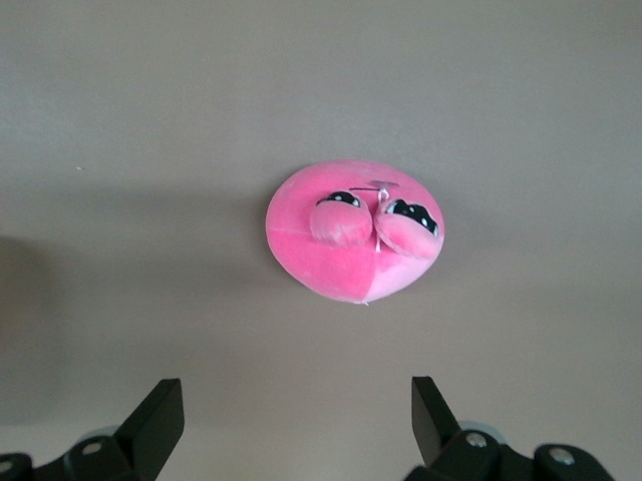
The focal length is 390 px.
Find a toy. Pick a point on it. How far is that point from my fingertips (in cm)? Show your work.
Where the fingertips would meet: at (297, 383), depth ≈ 16.4 cm
Toy: at (355, 229), depth ≈ 28.8 cm
Forward = object depth - fingertip depth = 28.8 - 16.4 = 12.4 cm
Right of the fingertips ≈ 3.5 cm
Down from the fingertips ≈ -6.9 cm
Straight-line distance = √(forward² + right² + down²) = √(12.4² + 3.5² + (-6.9)²) = 14.6 cm
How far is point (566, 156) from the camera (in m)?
0.481
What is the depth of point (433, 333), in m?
0.518
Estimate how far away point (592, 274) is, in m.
0.512
